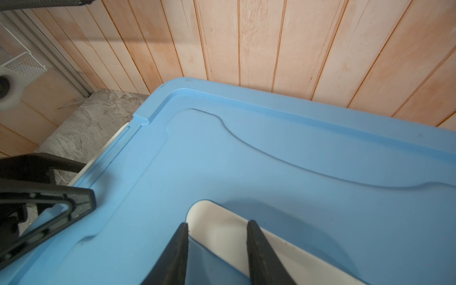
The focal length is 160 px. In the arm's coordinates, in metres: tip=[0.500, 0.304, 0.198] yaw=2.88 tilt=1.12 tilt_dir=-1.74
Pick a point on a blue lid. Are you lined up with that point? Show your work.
Blue lid: pixel (271, 152)
Spot straight below the gripper: (216, 231)
Error right in the picture ~ 0.044 m
Error up in the picture ~ 0.050 m
Picture right, in the arm's axes = (cos(yaw), sin(yaw)) = (cos(2.88), sin(2.88)) = (-0.966, 0.259)
Picture up, in the arm's axes = (-sin(yaw), cos(yaw)) = (-0.259, -0.966)
Move = error right * picture right + error up * picture up = 0.044 * (-0.966, 0.259) + 0.050 * (-0.259, -0.966) = (-0.055, -0.037) m
New position = tip + move = (0.500, 0.304) + (-0.055, -0.037) = (0.445, 0.267) m
Length of the move = sqrt((-0.055)**2 + (-0.037)**2) = 0.066 m
Lined up (within 0.02 m)? 0.066 >= 0.02, so no
